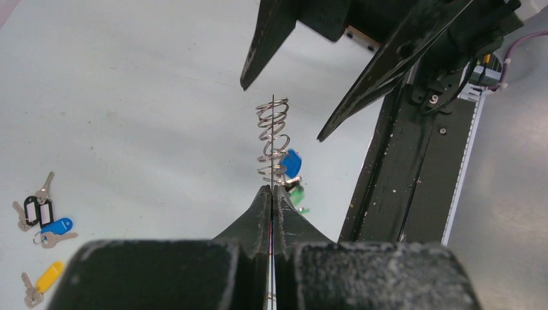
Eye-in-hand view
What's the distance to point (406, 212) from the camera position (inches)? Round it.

17

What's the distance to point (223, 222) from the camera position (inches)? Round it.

17

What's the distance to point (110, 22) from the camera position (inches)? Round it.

20

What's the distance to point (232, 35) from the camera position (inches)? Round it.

20

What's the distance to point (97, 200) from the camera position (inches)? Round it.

17

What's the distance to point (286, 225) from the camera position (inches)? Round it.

3

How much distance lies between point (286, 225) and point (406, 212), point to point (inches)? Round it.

16

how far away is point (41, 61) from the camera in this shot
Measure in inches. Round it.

20

